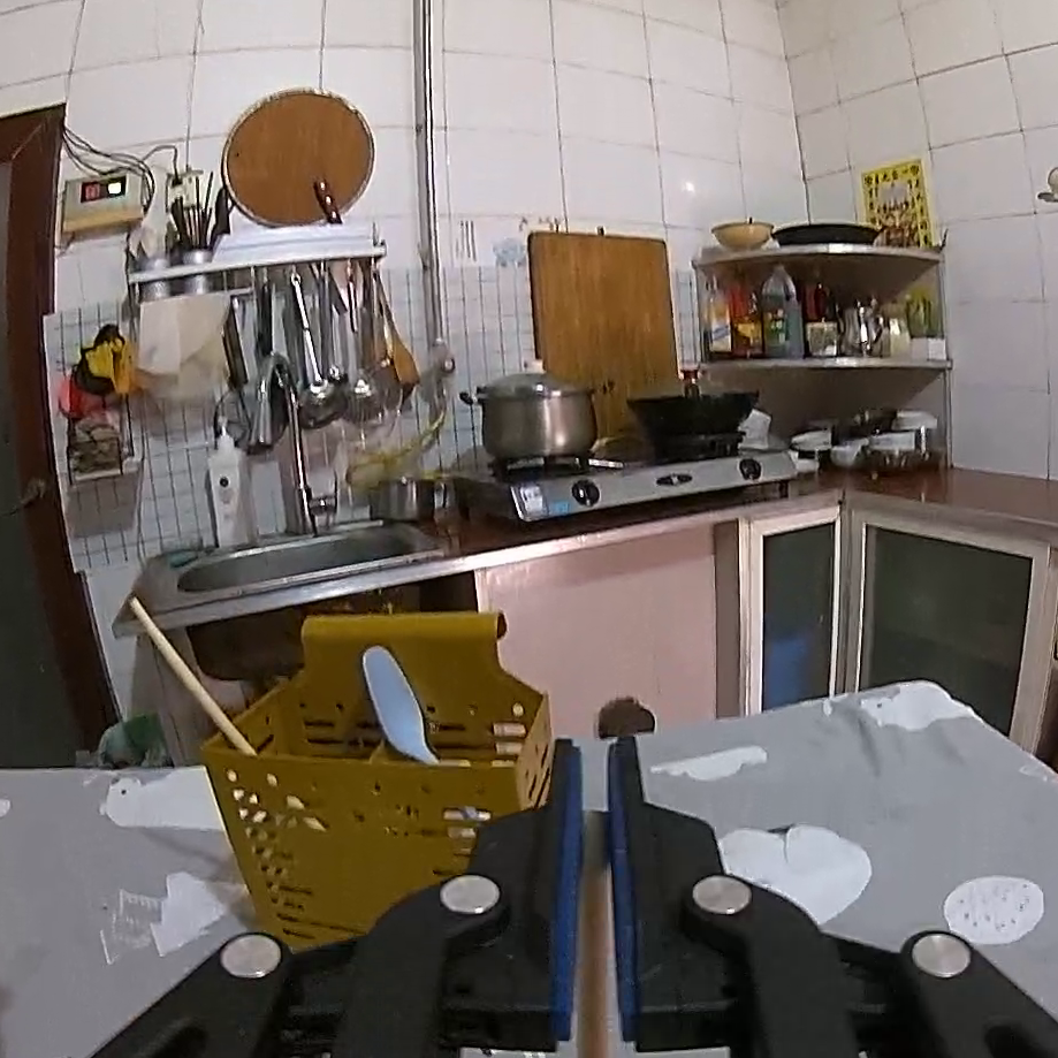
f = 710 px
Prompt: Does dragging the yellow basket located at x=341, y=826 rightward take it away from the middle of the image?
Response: no

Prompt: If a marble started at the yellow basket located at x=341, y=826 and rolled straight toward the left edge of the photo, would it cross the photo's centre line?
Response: no

